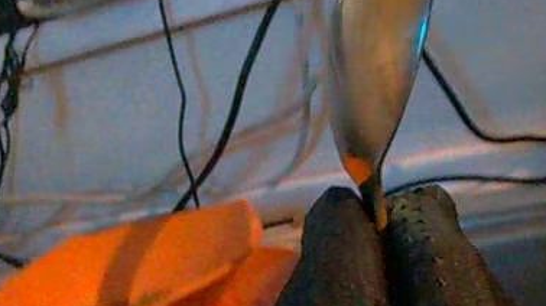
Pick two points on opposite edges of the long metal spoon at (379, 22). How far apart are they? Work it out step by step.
Real size: about 1.8 cm
Edge pixels: (331, 14), (426, 31)
Size in the image = sqrt((426 - 331)^2 + (31 - 14)^2) = 97 px
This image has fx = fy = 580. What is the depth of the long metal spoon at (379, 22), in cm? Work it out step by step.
Distance from the camera = focal length * real size / size in the image = 580 * 1.8 / 97 = 10.8 cm
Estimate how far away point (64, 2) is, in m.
0.477
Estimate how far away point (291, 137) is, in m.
0.538
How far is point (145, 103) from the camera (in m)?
0.537
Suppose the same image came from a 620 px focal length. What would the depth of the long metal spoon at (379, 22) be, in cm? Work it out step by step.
Distance from the camera = focal length * real size / size in the image = 620 * 1.8 / 97 = 11.5 cm
